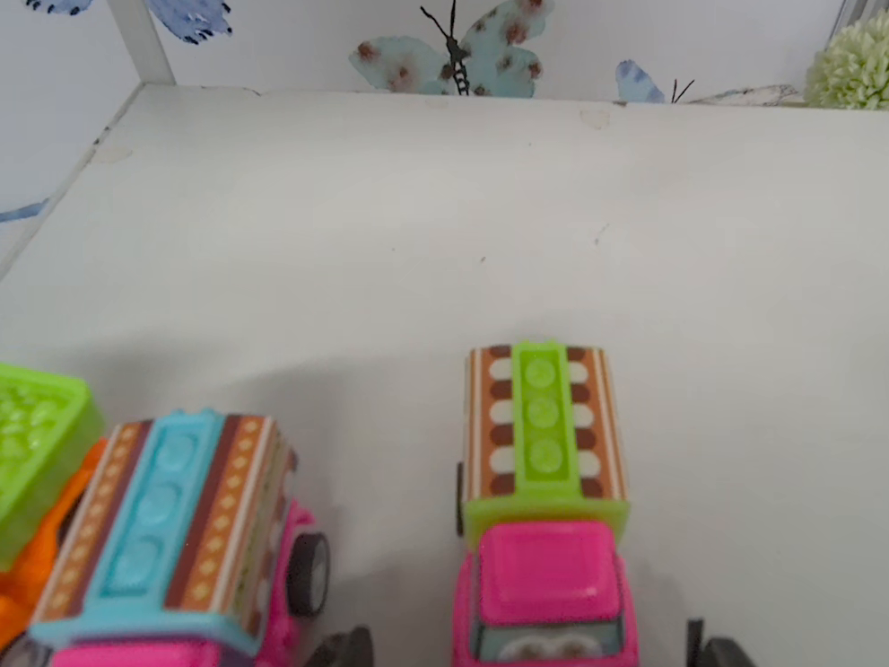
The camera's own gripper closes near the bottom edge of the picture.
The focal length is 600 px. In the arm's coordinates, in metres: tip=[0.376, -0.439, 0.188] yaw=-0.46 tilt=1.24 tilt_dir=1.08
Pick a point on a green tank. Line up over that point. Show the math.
Green tank: pixel (544, 419)
Where the gripper would land: (524, 659)
Error right in the image ≈ 0.001 m
Error up in the image ≈ 0.025 m
Image right, in the arm's axes = (cos(yaw), sin(yaw)) = (cos(-0.46), sin(-0.46)) = (0.896, -0.444)
Image up, in the arm's axes = (-sin(yaw), cos(yaw)) = (0.444, 0.896)
Move = error right × image right + error up × image up = 0.001 × (0.896, -0.444) + 0.025 × (0.444, 0.896) = (0.012, 0.022) m
Target = tip + move = (0.376, -0.439) + (0.012, 0.022) = (0.388, -0.417) m
Length of the move = √(0.012² + 0.022²) = 0.025 m
Lined up already (within 0.02 m)? 0.025 ≥ 0.02, so no
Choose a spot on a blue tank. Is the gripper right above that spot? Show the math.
Blue tank: pixel (176, 588)
Where the gripper would land: (524, 659)
Error right in the image ≈ -0.046 m
Error up in the image ≈ 0.000 m
Image right, in the arm's axes = (cos(yaw), sin(yaw)) = (cos(-0.46), sin(-0.46)) = (0.896, -0.444)
Image up, in the arm's axes = (-sin(yaw), cos(yaw)) = (0.444, 0.896)
Move = error right × image right + error up × image up = -0.046 × (0.896, -0.444) + 0.000 × (0.444, 0.896) = (-0.041, 0.020) m
Target = tip + move = (0.376, -0.439) + (-0.041, 0.020) = (0.335, -0.419) m
Length of the move = √((-0.041)² + 0.020²) = 0.046 m
Lined up (within 0.02 m)? 0.046 ≥ 0.02, so no
